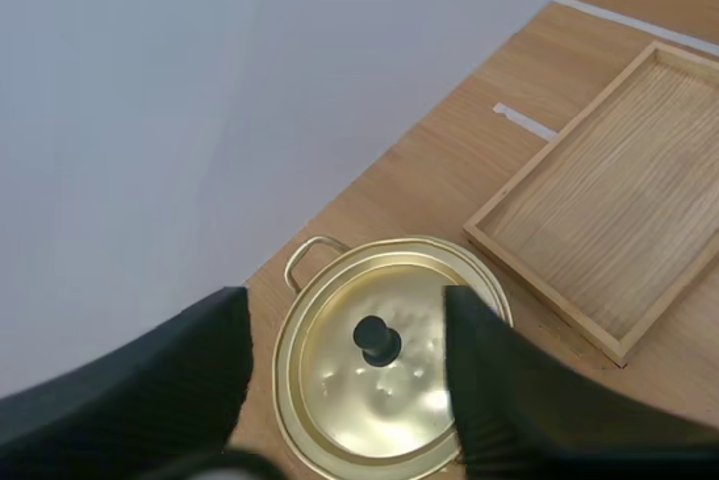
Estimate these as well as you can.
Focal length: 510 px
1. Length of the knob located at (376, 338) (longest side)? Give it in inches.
1.3 inches
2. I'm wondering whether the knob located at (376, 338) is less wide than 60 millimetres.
yes
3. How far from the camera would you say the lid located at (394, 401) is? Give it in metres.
0.323 metres
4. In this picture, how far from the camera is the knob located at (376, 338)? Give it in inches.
12.8 inches
